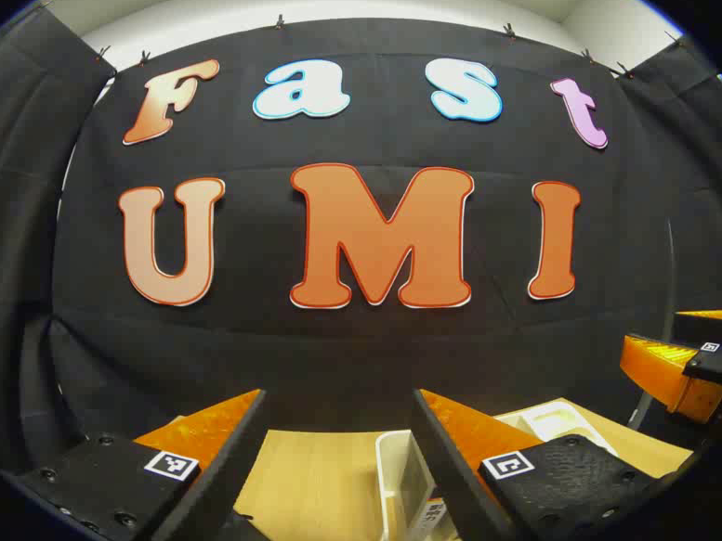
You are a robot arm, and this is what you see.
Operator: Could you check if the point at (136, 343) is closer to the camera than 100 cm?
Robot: Yes
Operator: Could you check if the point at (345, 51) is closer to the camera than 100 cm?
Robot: Yes
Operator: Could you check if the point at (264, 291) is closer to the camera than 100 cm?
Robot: Yes
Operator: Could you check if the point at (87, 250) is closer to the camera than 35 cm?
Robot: No
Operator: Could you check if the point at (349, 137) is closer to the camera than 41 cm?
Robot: No
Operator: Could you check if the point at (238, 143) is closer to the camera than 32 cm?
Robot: No
